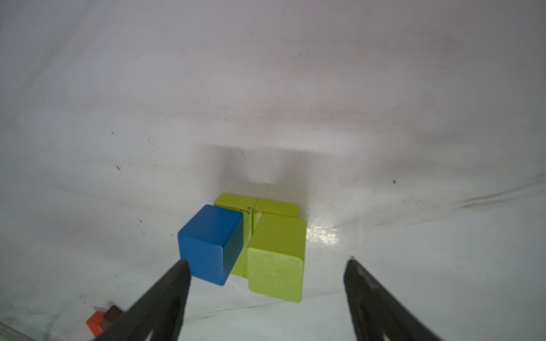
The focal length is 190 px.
1. For a two-finger grasp, how wide is the lime-green cube at <277, 242> (centimeters)? Number only.
2.9
2. How far does the small blue wooden cube at <211, 235> lie from the point of view of this shot (centimeters)? Number only.
11.0
3. How far into the scene is the green cube at <270, 206>, counting from the camera (centimeters)? Number only.
13.1
